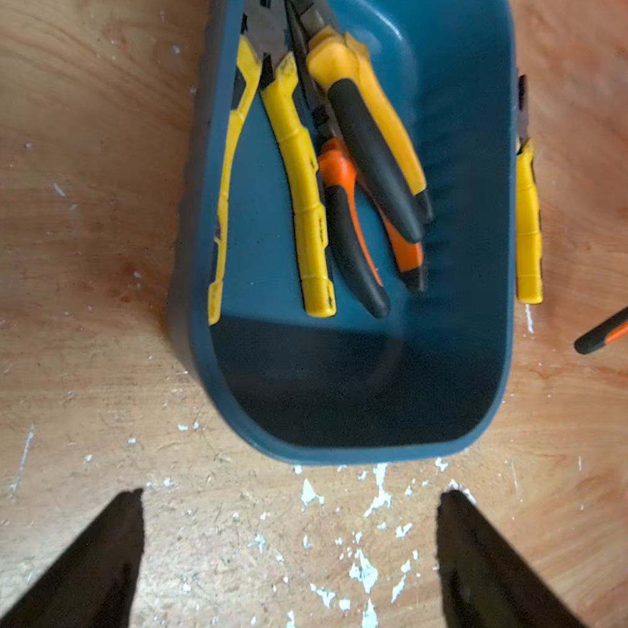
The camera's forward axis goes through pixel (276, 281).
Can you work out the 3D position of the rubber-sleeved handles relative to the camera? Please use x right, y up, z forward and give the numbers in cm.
(0.9, 2.4, 20.7)
